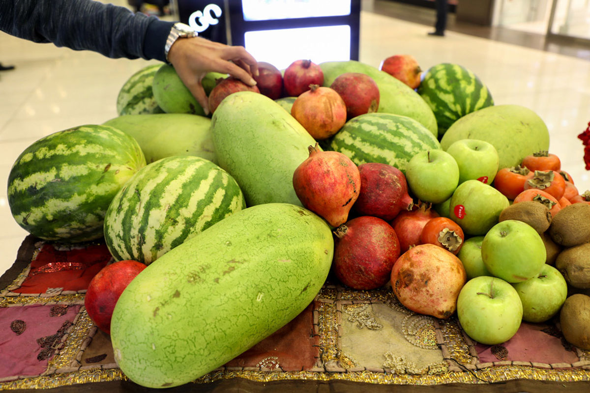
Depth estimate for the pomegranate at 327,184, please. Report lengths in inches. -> Somewhere near 29.4 in.
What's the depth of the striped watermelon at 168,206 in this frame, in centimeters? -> Roughly 77.7 cm from the viewpoint.
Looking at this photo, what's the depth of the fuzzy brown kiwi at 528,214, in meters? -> It's roughly 0.730 m from the lens.
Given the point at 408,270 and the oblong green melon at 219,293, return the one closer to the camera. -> The oblong green melon at 219,293, by the look of it.
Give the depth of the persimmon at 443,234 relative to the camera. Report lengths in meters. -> The persimmon at 443,234 sits about 0.759 m away.
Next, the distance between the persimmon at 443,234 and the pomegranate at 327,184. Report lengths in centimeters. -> I get 16.9 cm.
